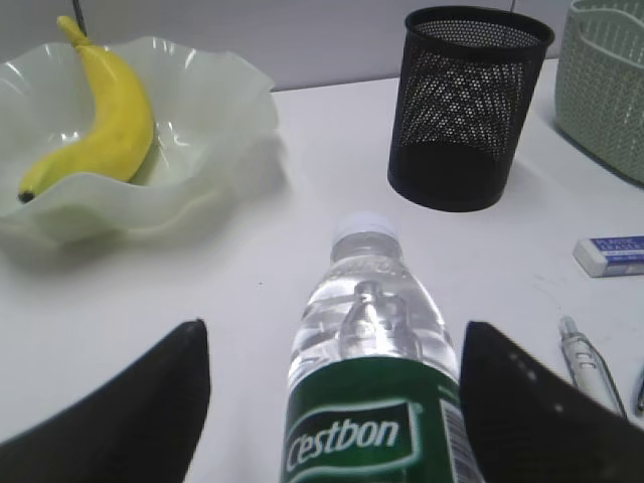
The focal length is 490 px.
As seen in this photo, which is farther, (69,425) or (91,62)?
(91,62)

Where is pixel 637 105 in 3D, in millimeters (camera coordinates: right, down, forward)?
(195, -73, 309)

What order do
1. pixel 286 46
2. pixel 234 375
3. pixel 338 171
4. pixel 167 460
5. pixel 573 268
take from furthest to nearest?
pixel 286 46, pixel 338 171, pixel 573 268, pixel 234 375, pixel 167 460

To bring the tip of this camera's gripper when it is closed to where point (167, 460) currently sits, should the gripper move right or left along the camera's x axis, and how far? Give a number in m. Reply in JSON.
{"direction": "left", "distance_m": 0.032}

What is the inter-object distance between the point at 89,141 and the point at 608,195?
12.64 inches

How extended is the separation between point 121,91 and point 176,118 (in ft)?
0.14

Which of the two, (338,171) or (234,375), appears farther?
(338,171)

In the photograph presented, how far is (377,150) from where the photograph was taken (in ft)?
1.19

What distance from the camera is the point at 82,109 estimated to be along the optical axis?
1.157 feet

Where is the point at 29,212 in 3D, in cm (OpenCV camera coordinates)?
(-12.9, -0.5, 22.0)

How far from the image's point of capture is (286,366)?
21.0 cm

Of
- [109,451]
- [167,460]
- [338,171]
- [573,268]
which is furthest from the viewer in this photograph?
[338,171]

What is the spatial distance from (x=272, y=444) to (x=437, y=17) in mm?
254

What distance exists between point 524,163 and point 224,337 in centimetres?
24.7

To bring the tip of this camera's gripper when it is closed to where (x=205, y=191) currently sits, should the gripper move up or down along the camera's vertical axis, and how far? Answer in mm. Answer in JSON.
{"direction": "up", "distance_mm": 52}

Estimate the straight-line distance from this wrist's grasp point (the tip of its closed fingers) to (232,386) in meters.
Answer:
0.10

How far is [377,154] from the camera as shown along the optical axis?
35.6cm

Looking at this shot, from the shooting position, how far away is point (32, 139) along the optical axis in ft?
1.10

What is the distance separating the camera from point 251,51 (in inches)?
16.55

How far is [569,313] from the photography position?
9.46 inches

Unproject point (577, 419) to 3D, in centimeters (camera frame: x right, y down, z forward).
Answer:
(3.9, 3.0, 7.7)

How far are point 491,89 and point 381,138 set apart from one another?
126mm

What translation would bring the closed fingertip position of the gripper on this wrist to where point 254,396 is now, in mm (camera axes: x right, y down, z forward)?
(-30, 34, 78)

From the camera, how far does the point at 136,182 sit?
0.31 metres

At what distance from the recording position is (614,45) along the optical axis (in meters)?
0.32

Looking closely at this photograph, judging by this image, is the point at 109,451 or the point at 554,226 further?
the point at 554,226

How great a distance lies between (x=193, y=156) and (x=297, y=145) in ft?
0.24
